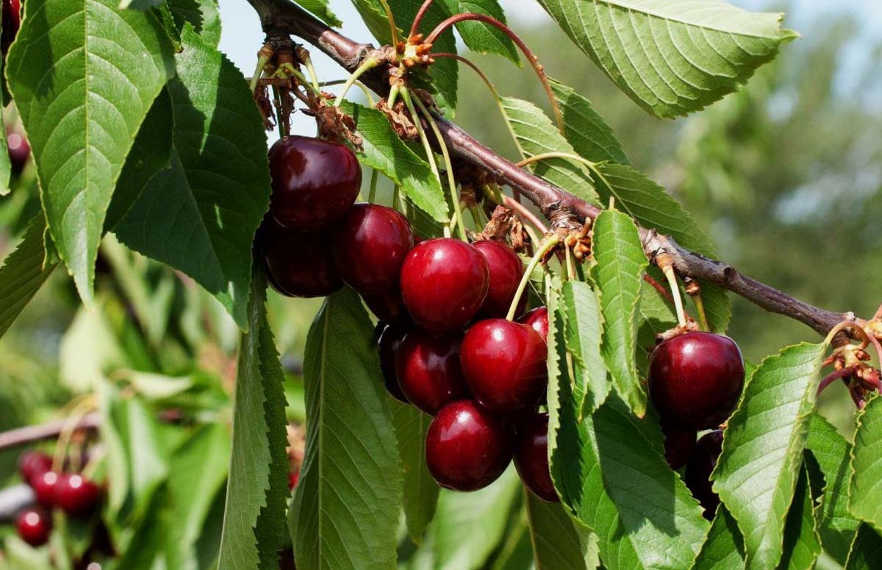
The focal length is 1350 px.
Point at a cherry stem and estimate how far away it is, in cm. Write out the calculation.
Pixel: (516, 40)
Opposite edges: (450, 16), (561, 115)
Apparent span = sqrt((561 - 450)**2 + (115 - 16)**2) = 149 px
True span ~ 4.4 cm
Depth = focal length * true span / apparent span = 1350 * 4.4 / 149 = 39.9 cm
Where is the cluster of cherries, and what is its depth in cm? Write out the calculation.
Pixel: (419, 313)
Opposite edges: (276, 144), (556, 499)
Apparent span = sqrt((556 - 276)**2 + (499 - 144)**2) = 452 px
True span ~ 11.7 cm
Depth = focal length * true span / apparent span = 1350 * 11.7 / 452 = 34.9 cm
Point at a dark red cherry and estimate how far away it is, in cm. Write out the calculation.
Pixel: (696, 379)
Opposite edges: (666, 420), (727, 336)
Apparent span = sqrt((727 - 666)**2 + (420 - 336)**2) = 104 px
True span ~ 2.6 cm
Depth = focal length * true span / apparent span = 1350 * 2.6 / 104 = 33.8 cm
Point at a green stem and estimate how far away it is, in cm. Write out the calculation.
Pixel: (529, 272)
Opposite edges: (506, 318), (553, 234)
Apparent span = sqrt((553 - 506)**2 + (318 - 234)**2) = 96 px
True span ~ 2.6 cm
Depth = focal length * true span / apparent span = 1350 * 2.6 / 96 = 36.6 cm
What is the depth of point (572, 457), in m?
0.334
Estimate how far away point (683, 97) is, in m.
0.383
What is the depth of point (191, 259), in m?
0.318
